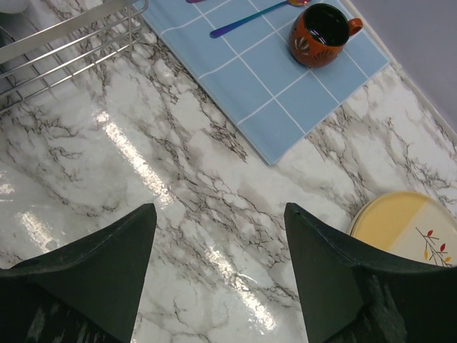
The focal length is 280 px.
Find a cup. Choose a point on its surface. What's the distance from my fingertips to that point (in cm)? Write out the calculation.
Where the fingertips would meet: pixel (218, 210), depth ≈ 14.9 cm
Cup: pixel (321, 31), depth ≈ 42.5 cm
Ahead = object depth − fingertip depth = 42.5 − 14.9 = 27.6 cm
Right of the fingertips ≈ 14.6 cm
Down from the fingertips ≈ -23.5 cm
Total distance = √(ahead² + right² + down²) = √(27.6² + 14.6² + (-23.5)²) = 39.1 cm
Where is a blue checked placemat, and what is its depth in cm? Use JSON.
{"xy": [275, 99], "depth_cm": 41.4}
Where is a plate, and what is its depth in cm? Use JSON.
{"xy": [405, 224], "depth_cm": 40.1}
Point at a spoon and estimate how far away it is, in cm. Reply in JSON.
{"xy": [226, 28], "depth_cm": 42.1}
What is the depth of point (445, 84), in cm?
46.4
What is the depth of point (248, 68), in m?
0.415
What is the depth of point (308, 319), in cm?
10.9
